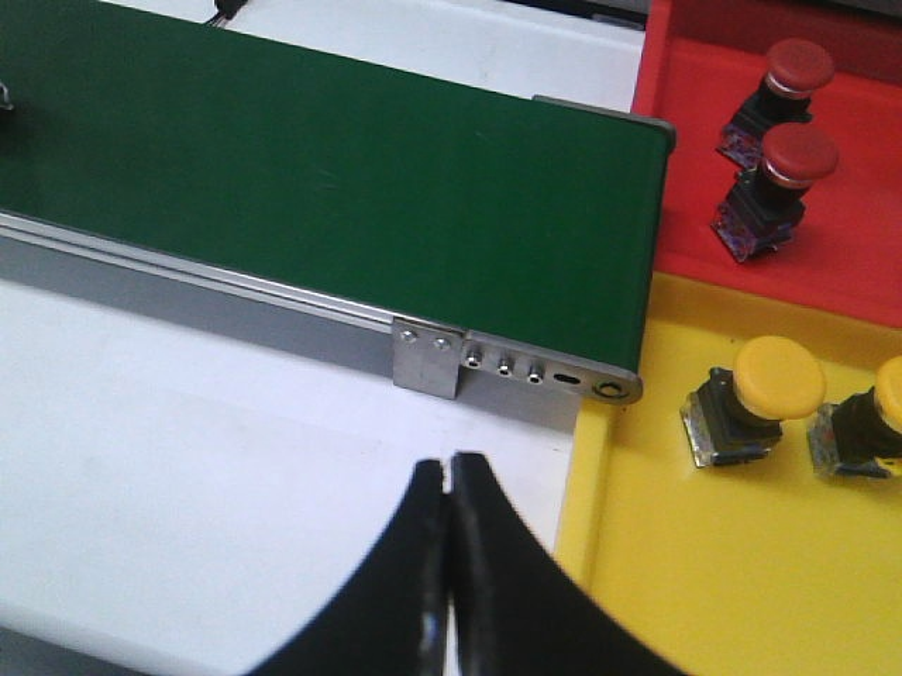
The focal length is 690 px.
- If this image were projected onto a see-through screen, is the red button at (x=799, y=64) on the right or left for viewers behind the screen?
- left
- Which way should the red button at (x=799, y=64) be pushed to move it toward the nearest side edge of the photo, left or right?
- right
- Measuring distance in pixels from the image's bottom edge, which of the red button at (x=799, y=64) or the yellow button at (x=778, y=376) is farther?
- the red button
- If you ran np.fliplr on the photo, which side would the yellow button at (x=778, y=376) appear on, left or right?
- left
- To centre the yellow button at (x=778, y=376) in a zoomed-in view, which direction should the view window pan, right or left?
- right
